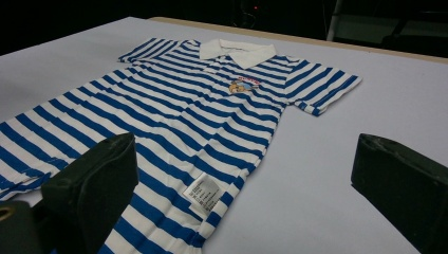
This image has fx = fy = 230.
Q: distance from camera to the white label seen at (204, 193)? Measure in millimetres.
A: Around 171 millimetres.
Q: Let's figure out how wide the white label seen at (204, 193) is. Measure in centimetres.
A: Around 2.3 centimetres.
